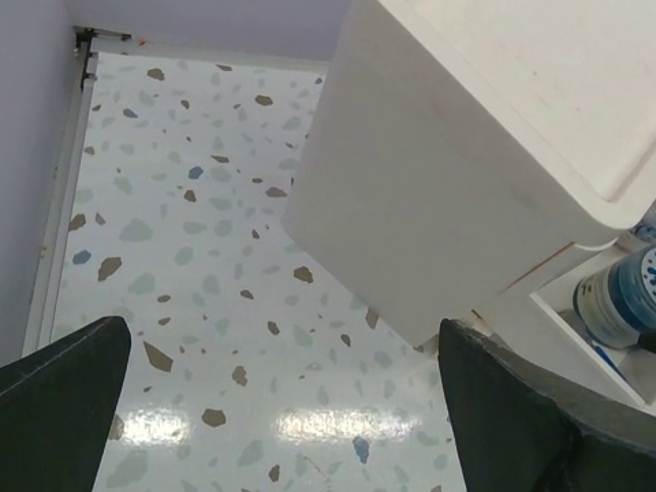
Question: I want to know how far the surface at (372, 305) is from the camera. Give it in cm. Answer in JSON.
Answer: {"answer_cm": 48.8}

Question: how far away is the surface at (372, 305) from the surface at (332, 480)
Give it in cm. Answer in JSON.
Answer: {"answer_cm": 15.1}

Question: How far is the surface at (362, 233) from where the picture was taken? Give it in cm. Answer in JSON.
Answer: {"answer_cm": 41.7}

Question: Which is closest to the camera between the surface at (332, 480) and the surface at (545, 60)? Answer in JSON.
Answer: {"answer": "surface at (545, 60)"}

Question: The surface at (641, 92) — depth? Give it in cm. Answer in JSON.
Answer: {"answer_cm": 33.0}

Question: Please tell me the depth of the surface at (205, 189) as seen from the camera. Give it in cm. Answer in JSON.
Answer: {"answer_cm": 50.9}

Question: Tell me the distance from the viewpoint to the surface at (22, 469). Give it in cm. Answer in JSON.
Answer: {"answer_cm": 9.1}

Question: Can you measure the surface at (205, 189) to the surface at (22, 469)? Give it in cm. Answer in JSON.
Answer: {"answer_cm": 43.4}

